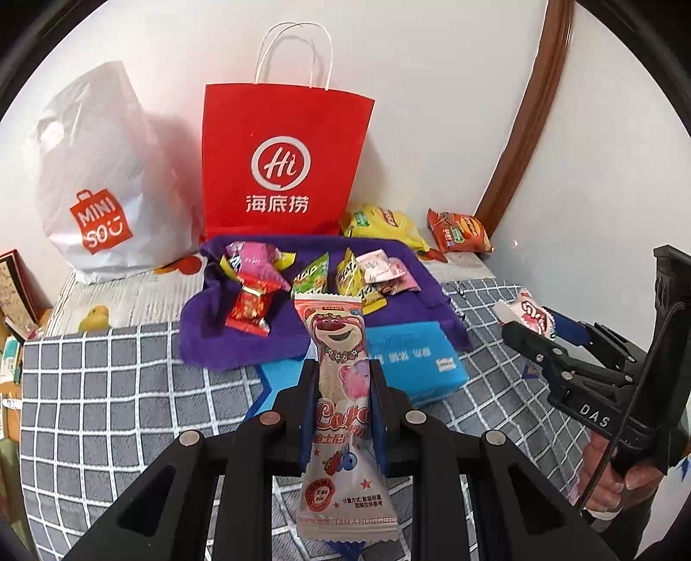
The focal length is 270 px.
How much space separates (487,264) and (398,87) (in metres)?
0.553

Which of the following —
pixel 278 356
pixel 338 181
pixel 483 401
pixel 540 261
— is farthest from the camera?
pixel 540 261

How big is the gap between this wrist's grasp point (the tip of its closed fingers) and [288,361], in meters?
0.172

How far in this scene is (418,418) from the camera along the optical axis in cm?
7.7

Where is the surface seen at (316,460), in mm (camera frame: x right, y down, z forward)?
(-9, 59, 85)

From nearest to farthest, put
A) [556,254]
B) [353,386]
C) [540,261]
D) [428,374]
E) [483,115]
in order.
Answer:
1. [353,386]
2. [428,374]
3. [483,115]
4. [556,254]
5. [540,261]

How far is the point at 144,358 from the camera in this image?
0.236 meters

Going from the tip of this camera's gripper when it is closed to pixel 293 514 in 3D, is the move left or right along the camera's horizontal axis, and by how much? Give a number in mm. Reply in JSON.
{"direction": "left", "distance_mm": 40}

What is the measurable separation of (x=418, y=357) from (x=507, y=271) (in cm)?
55.9

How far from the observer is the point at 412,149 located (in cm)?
47.6

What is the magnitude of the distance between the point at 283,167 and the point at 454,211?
1.630ft

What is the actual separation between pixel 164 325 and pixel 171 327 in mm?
11

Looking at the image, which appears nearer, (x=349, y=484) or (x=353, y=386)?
(x=349, y=484)

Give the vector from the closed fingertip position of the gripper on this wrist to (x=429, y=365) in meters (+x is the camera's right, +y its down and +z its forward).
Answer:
(0.089, 0.032, 0.122)

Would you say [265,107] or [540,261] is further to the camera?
[540,261]

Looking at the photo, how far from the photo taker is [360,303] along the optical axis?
0.458ft

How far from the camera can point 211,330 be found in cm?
26.8

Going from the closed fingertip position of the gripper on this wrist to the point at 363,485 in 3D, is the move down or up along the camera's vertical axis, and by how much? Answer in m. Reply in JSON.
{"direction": "down", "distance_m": 0.032}

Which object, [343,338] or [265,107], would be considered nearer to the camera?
[343,338]

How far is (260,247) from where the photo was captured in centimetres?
32.1

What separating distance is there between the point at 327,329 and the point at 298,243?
32.1 cm

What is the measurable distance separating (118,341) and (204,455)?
281mm

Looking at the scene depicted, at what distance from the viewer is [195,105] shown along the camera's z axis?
11.21 inches

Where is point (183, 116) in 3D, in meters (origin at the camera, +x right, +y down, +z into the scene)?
(-0.248, -0.290, 0.289)

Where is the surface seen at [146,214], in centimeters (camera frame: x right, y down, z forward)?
(-25.8, -11.3, 26.9)

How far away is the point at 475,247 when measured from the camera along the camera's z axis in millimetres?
600

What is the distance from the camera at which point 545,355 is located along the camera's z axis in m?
0.125
